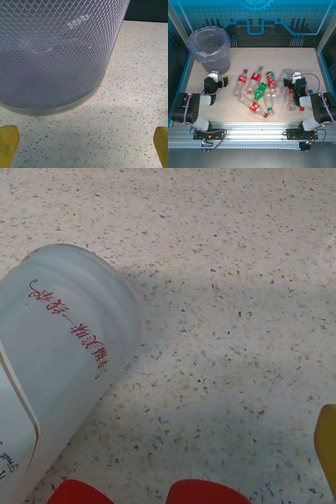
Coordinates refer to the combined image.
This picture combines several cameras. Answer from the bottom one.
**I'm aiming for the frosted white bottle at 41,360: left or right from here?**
Left.

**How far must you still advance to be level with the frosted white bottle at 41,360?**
0.039 meters.

